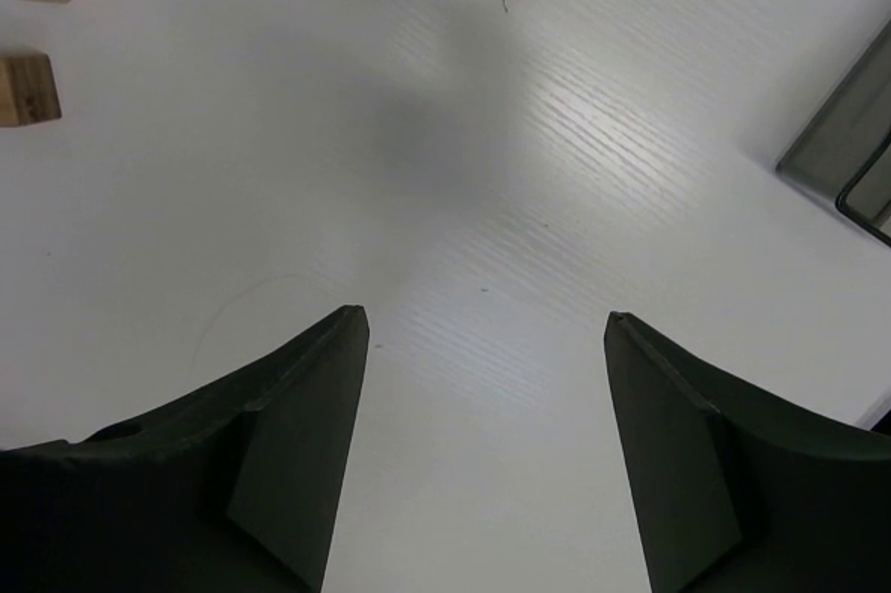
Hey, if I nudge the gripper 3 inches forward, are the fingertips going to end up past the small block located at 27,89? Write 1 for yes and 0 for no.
0
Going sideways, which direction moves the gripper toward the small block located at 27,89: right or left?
left
